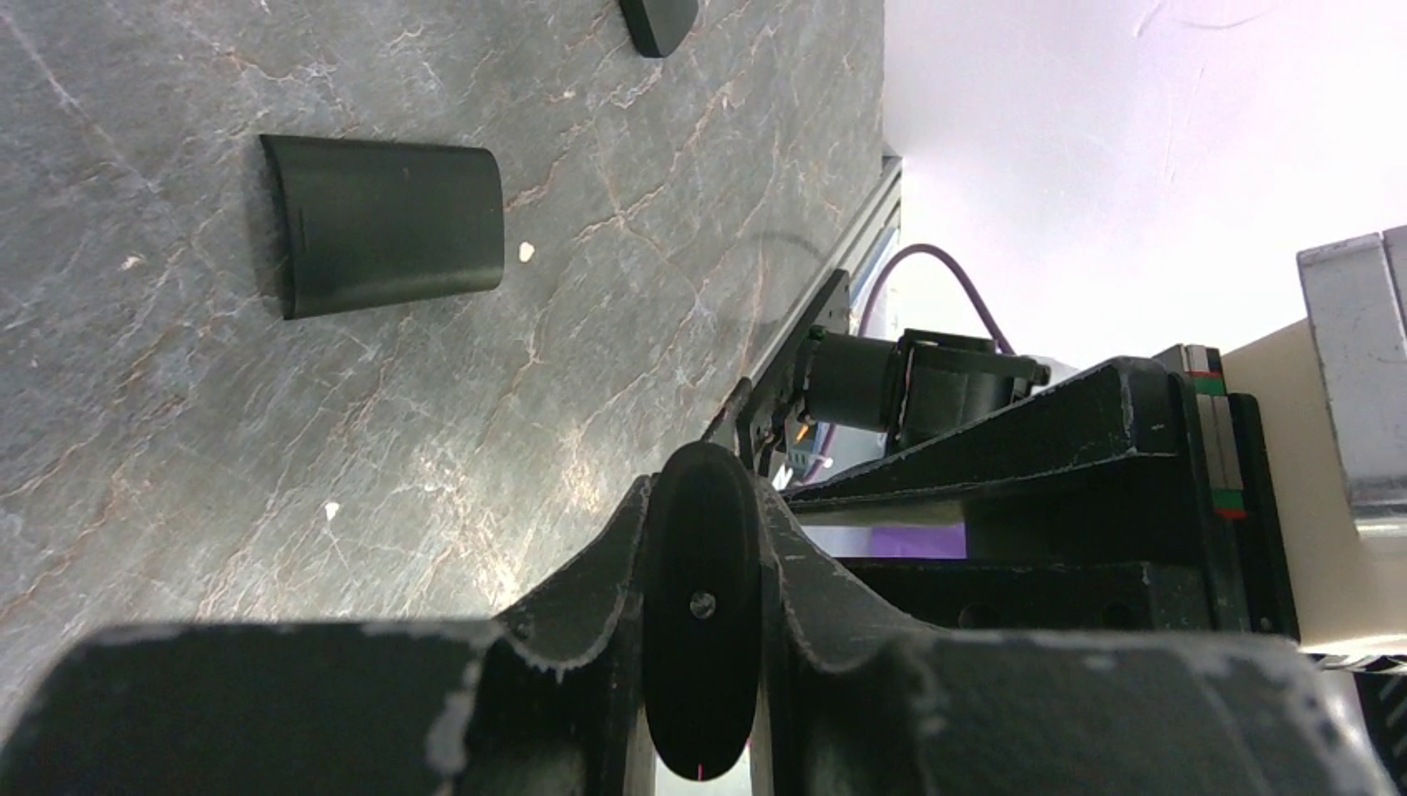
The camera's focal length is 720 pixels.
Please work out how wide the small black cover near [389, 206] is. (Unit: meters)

0.038 m.

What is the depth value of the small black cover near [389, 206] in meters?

0.172 m.

